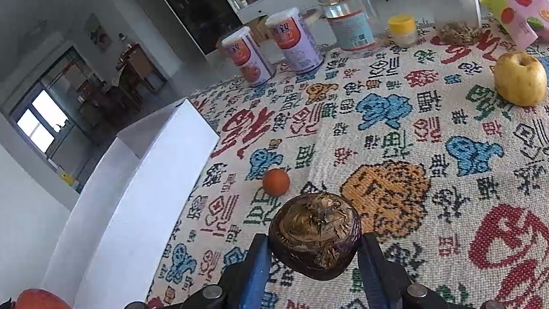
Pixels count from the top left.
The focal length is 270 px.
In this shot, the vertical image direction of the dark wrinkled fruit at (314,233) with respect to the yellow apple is down.
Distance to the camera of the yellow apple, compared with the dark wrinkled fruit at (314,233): farther.
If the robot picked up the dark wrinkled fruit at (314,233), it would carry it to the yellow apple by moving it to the right in the frame.
